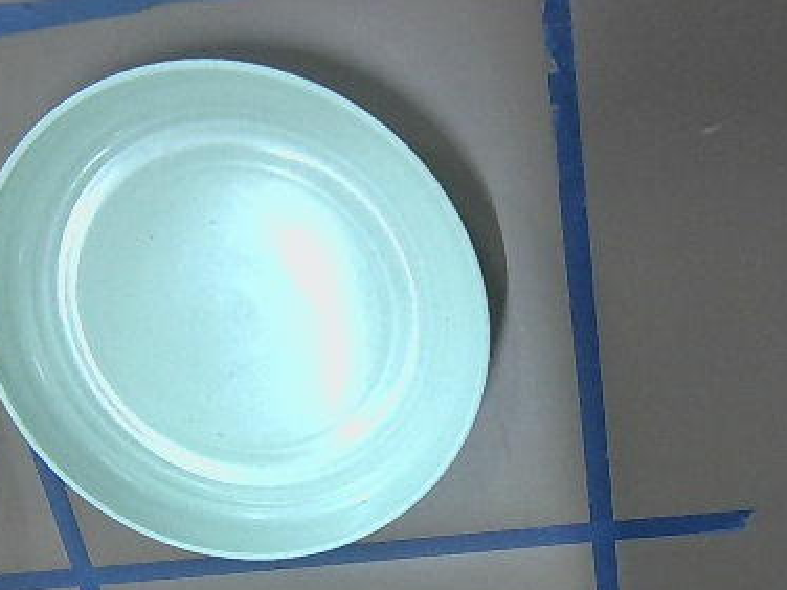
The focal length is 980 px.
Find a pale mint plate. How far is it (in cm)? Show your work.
Location: (231, 300)
Edges: (42, 120), (420, 497)
Size in pixels = √((420 − 42)² + (497 − 120)²) = 534 px
Actual size ≈ 19.6 cm
Depth = focal length × actual size / size in pixels = 980 × 19.6 / 534 = 36.0 cm
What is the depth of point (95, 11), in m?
0.349
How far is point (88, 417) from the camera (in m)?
0.401
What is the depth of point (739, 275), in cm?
37.2
